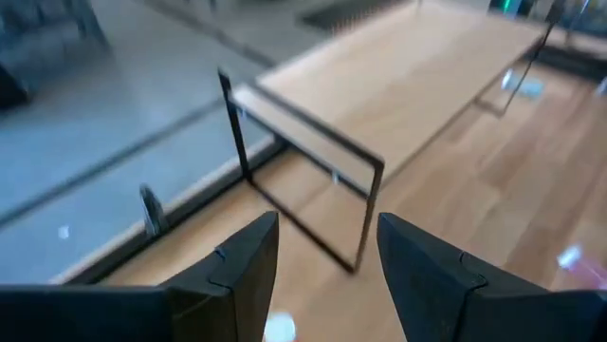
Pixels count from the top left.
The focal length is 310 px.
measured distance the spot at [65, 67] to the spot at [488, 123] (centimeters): 292
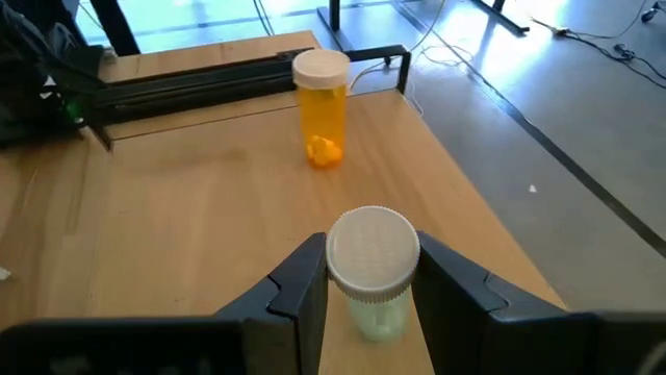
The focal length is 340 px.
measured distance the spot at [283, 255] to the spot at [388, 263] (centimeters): 8
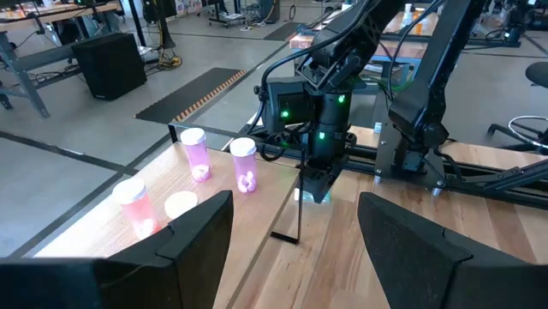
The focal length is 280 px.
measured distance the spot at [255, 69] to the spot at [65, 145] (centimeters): 218
